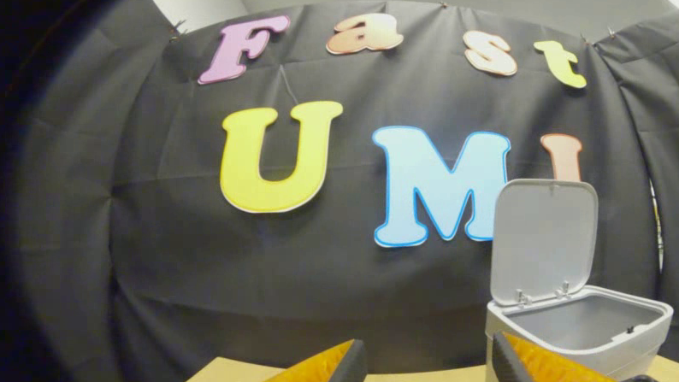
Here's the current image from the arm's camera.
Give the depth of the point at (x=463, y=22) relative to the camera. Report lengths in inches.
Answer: 29.6 in
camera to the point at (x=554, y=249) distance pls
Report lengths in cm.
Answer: 31.5 cm
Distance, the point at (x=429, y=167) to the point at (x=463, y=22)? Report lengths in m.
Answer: 0.694 m
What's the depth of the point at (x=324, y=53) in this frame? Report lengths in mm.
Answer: 749 mm
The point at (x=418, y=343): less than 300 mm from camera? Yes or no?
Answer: no
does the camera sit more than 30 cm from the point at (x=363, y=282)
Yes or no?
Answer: yes
